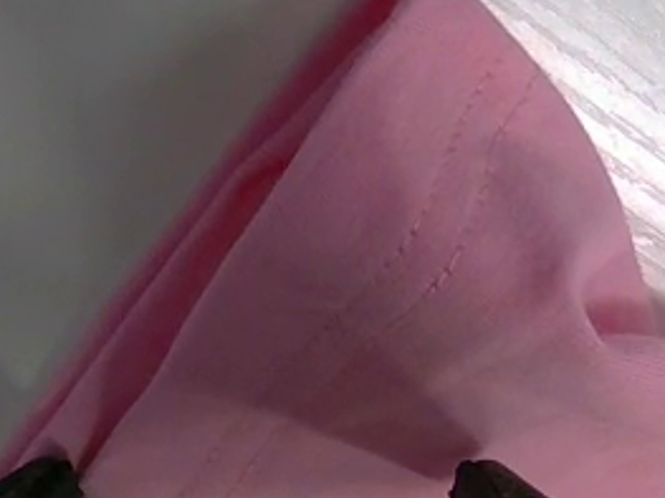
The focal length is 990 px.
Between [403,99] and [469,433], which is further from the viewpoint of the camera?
[469,433]

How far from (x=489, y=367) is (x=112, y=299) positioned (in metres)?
0.056

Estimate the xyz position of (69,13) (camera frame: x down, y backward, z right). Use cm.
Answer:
(-2.8, -12.4, -3.2)

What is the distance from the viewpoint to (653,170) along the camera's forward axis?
0.497 ft

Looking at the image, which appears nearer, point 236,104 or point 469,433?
point 236,104

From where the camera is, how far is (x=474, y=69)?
135 mm

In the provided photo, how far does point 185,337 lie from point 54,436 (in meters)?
0.025

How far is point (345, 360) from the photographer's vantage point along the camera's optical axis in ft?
0.468

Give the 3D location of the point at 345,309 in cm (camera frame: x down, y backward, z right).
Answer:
(0.9, -14.0, 0.2)

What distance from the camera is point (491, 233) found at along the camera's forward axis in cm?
14.1

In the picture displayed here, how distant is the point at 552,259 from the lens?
0.473 ft

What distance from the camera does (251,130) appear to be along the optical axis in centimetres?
13.5

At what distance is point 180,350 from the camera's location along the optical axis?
13.9cm

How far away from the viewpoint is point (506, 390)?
15.0 centimetres

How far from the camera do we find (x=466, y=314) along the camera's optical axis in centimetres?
14.3

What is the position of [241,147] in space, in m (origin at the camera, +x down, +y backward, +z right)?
(-0.013, -0.135, -0.012)
